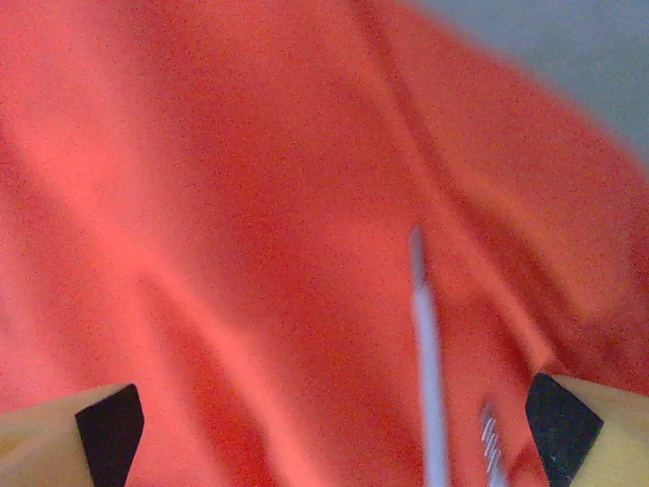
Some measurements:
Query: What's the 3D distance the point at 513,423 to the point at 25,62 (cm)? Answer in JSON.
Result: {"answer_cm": 25.3}
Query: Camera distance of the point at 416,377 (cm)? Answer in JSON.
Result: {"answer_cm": 13.6}
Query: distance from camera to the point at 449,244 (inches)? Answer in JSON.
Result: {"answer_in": 5.0}
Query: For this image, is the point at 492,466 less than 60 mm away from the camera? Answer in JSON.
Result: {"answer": false}
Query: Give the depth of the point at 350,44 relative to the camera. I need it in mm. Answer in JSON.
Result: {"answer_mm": 129}
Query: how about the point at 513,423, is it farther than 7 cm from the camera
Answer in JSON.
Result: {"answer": true}
